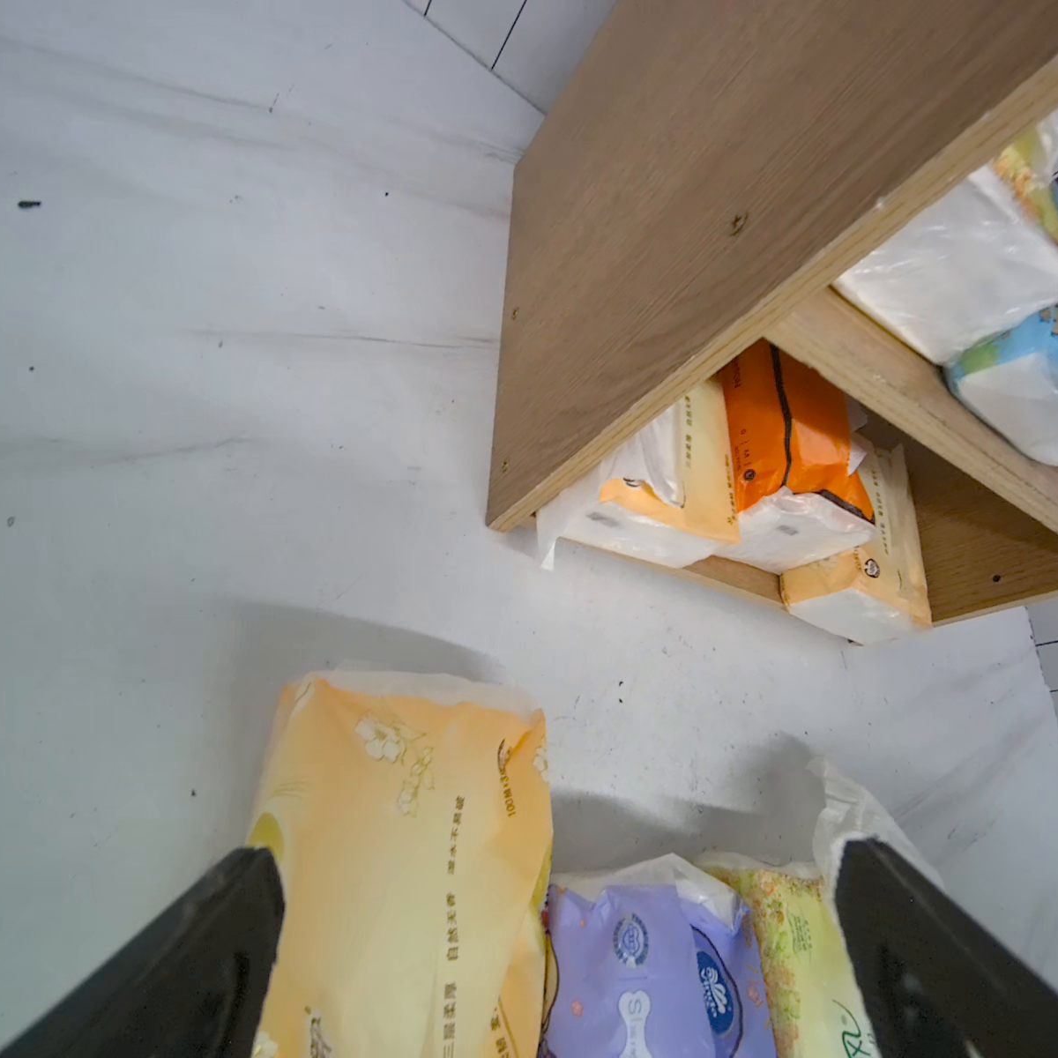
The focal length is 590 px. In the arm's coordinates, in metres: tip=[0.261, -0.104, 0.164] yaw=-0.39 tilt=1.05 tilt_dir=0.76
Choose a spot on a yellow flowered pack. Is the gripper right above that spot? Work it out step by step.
Yellow flowered pack: at (404, 824)
Spot straight below the gripper: (328, 851)
Gap right in the picture: about 0.022 m
Gap up in the picture: about 0.007 m
Picture right, in the arm's axes = (cos(yaw), sin(yaw)) = (cos(-0.39), sin(-0.39)) = (0.925, -0.380)
Picture up, in the arm's axes = (-sin(yaw), cos(yaw)) = (0.380, 0.925)
Move = gap right * picture right + gap up * picture up = 0.022 * (0.925, -0.380) + 0.007 * (0.380, 0.925) = (0.023, -0.002) m
Goal = tip + move = (0.261, -0.104) + (0.023, -0.002) = (0.284, -0.106) m
Distance to move = sqrt(0.023^2 + (-0.002)^2) = 0.023 m
Lined up (within 0.02 m)? 0.023 >= 0.02, so no
